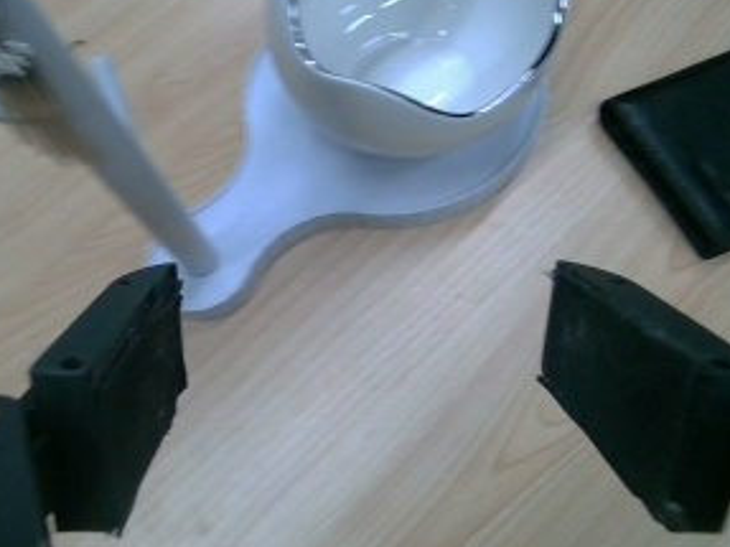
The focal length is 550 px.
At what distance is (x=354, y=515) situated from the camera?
0.242m

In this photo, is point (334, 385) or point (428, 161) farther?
point (428, 161)

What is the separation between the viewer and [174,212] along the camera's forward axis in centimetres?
22.8

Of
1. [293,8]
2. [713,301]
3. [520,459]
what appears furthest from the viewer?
[713,301]

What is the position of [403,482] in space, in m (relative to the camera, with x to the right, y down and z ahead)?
(0.016, 0.092, 0.247)

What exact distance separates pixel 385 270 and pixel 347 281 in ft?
0.066

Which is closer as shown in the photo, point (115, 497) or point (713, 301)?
point (115, 497)

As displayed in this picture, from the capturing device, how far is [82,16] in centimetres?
36.9

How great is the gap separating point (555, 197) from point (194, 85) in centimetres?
22.5

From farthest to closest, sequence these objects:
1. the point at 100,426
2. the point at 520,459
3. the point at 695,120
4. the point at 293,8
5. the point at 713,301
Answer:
the point at 695,120 → the point at 713,301 → the point at 520,459 → the point at 293,8 → the point at 100,426

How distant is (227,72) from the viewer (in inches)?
13.43

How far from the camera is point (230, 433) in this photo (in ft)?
0.846

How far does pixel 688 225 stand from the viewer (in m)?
0.280

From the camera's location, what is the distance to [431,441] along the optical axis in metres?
0.253

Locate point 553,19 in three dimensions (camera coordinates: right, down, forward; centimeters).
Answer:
(8.2, -11.2, 25.0)

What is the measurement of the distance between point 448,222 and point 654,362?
0.706ft

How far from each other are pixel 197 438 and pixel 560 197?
0.219 meters

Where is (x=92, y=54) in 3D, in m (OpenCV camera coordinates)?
(-0.185, -0.149, 0.355)

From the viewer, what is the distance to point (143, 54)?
1.154 feet

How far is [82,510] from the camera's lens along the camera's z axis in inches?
2.83

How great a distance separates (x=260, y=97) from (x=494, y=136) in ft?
0.436

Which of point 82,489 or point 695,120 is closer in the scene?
point 82,489

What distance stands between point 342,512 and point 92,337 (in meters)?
0.197
